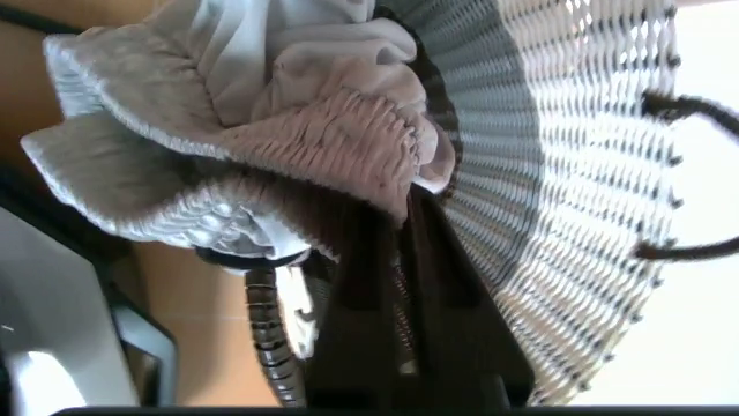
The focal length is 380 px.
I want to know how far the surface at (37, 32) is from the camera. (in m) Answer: approx. 0.39 meters
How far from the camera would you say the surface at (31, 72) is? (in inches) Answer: approx. 16 inches
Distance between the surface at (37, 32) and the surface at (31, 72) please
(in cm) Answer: approx. 5 centimeters
